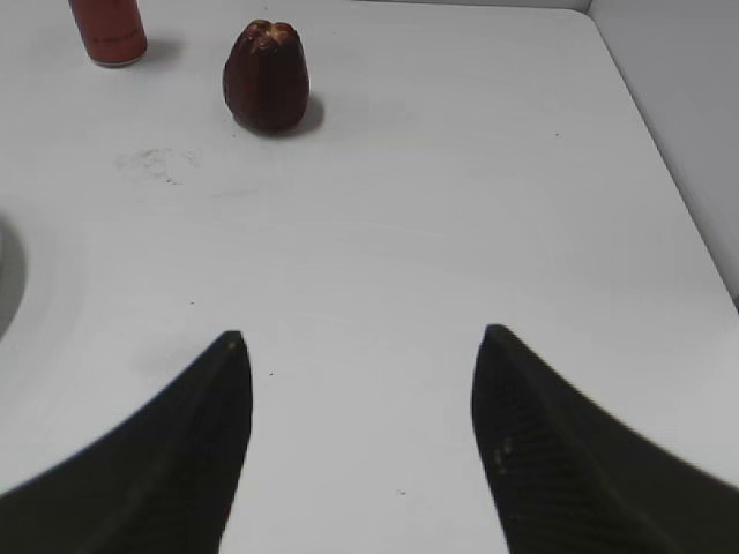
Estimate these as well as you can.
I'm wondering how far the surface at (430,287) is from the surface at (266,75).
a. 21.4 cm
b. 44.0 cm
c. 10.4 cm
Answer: a
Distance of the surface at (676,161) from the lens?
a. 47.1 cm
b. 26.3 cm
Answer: a
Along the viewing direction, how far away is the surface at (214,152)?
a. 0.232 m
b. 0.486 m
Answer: b
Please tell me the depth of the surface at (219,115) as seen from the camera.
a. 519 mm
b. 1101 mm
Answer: a
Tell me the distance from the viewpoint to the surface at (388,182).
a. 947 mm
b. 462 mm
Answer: b
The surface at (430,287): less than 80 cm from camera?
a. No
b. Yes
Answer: b
